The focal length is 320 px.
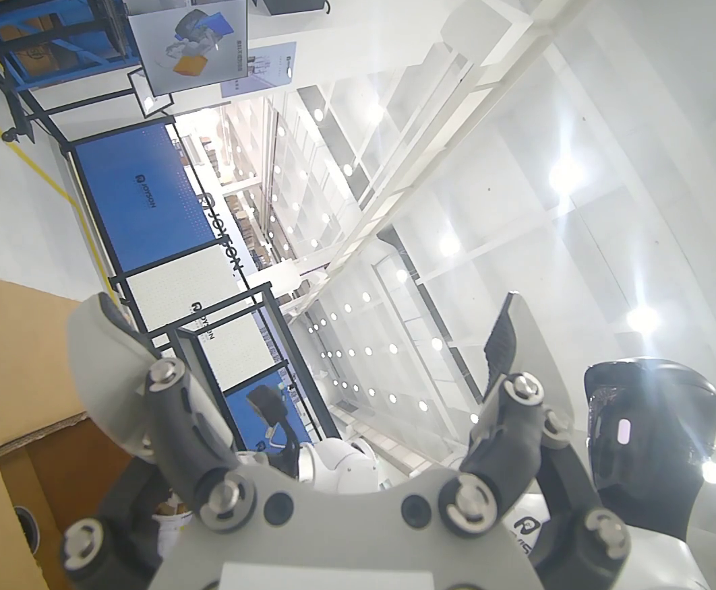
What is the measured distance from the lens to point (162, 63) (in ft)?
7.324

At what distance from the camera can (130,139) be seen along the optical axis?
9.819 feet

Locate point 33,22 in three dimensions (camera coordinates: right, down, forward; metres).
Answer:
(-2.201, -1.845, 1.807)

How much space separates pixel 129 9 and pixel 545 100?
193.33 inches

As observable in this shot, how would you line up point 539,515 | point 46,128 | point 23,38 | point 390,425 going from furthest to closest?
1. point 390,425
2. point 46,128
3. point 23,38
4. point 539,515

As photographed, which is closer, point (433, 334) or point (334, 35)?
point (334, 35)

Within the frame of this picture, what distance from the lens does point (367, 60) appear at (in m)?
3.895

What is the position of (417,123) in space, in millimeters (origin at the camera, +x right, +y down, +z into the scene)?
(990, -2837, 5215)

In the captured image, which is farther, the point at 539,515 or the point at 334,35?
the point at 334,35

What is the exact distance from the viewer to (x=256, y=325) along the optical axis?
3.149 m

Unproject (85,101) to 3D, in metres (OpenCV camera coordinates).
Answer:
(-2.353, -1.673, 2.515)

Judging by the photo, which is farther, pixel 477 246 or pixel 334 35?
pixel 477 246

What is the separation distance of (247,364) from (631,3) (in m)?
5.836

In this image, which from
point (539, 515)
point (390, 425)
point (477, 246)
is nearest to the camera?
point (539, 515)

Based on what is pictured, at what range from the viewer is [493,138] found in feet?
16.373

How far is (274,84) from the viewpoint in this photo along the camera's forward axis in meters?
3.501

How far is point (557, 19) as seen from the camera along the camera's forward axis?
13.053 feet

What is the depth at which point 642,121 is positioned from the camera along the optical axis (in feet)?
12.241

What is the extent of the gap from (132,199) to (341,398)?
5.591 meters

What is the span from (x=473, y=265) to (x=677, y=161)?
2.875 metres

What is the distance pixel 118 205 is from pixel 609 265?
5.911 metres

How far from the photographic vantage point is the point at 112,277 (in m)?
2.738

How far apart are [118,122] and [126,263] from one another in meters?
1.428
